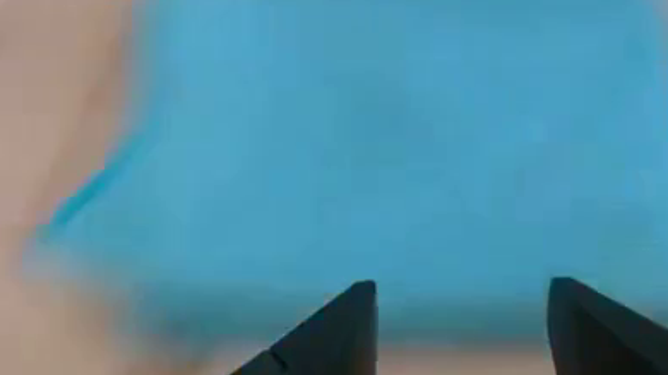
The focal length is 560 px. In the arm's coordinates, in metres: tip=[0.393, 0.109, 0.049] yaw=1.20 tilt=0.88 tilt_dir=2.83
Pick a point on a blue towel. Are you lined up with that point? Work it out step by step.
Blue towel: pixel (418, 127)
Where the gripper would land if lowered straight down: (458, 370)
Gap right in the picture ≈ -0.011 m
Gap up in the picture ≈ 0.086 m
Picture right, in the arm's axes = (cos(yaw), sin(yaw)) = (cos(1.20), sin(1.20)) = (0.362, 0.932)
Picture up, in the arm's axes = (-sin(yaw), cos(yaw)) = (-0.932, 0.362)
Move = gap right × picture right + gap up × picture up = -0.011 × (0.362, 0.932) + 0.086 × (-0.932, 0.362) = (-0.084, 0.021) m
New position = tip + move = (0.393, 0.109) + (-0.084, 0.021) = (0.309, 0.130) m
Length of the move = √((-0.084)² + 0.021²) = 0.087 m
Lined up (within 0.02 m)? 0.087 ≥ 0.02, so no
